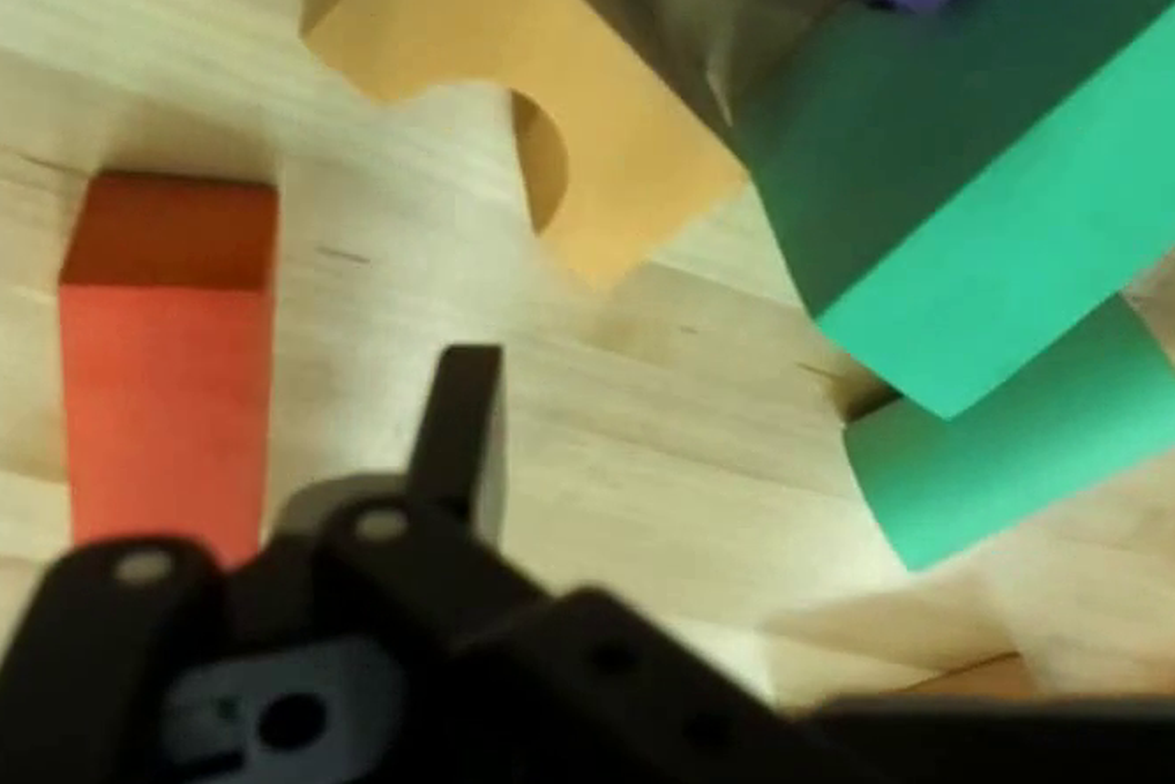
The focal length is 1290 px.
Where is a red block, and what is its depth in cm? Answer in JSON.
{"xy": [164, 396], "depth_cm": 24.2}
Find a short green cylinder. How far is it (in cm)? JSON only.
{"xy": [1020, 433], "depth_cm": 29.3}
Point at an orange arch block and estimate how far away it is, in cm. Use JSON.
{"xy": [482, 7], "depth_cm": 20.7}
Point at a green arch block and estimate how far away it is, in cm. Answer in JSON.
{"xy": [1172, 115], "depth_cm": 18.6}
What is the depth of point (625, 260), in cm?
23.8
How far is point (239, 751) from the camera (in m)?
0.110
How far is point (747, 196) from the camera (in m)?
0.283
